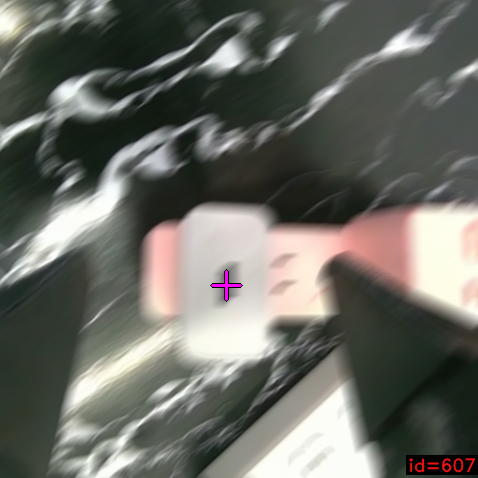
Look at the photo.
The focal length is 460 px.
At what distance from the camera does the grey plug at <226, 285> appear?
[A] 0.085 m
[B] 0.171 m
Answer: [B] 0.171 m
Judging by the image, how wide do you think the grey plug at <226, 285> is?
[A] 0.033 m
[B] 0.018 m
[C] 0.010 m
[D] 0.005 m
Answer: [A] 0.033 m
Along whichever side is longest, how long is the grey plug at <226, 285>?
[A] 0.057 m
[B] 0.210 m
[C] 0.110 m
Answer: [A] 0.057 m
